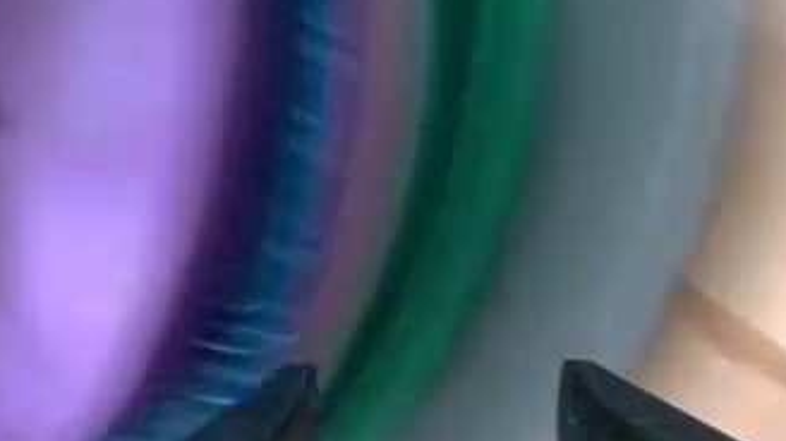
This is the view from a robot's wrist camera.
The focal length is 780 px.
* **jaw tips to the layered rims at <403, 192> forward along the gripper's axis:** 5.5cm
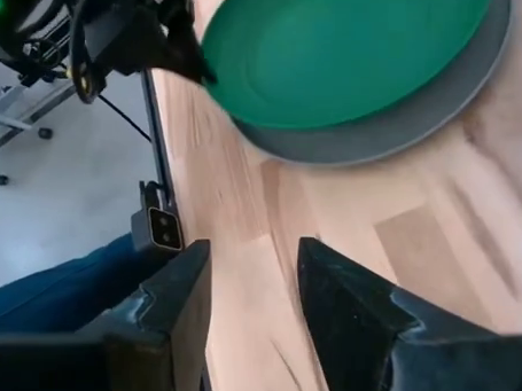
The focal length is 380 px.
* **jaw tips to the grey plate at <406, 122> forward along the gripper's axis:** 20.3cm
